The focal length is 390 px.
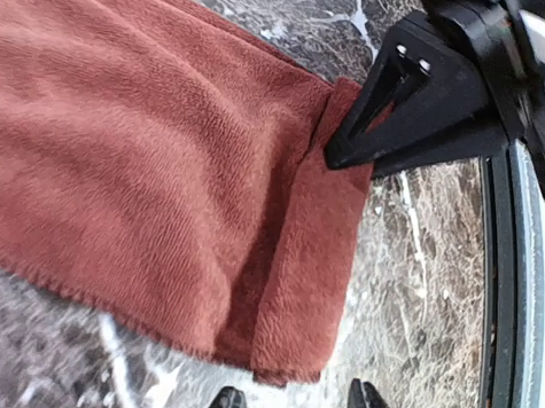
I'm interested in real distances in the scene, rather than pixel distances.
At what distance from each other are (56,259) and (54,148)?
0.140ft

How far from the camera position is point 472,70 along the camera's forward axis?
5.08 inches

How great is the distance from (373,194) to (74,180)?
0.15 metres

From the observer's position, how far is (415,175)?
9.01 inches

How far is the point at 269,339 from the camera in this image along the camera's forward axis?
0.15m

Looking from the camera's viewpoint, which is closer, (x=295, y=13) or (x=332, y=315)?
(x=332, y=315)

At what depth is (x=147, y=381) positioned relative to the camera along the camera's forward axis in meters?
0.14

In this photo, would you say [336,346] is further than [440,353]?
No

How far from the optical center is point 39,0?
0.14 m

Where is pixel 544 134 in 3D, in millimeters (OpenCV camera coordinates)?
(85, -21, 102)

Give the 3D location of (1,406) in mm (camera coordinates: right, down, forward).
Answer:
(-107, 80, 116)

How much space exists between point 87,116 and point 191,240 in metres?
0.07

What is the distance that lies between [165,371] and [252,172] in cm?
9.3

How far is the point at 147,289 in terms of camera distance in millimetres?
144

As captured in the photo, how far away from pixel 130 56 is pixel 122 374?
132 mm

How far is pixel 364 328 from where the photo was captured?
191 mm

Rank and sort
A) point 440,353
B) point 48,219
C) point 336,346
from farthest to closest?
point 440,353, point 336,346, point 48,219

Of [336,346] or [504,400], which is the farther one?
[504,400]

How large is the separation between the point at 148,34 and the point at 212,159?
67mm

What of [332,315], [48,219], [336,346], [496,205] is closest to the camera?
[48,219]

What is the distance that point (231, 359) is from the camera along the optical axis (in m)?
0.15

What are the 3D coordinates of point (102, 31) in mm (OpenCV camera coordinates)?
(-76, -76, 152)

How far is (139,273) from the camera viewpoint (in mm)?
144
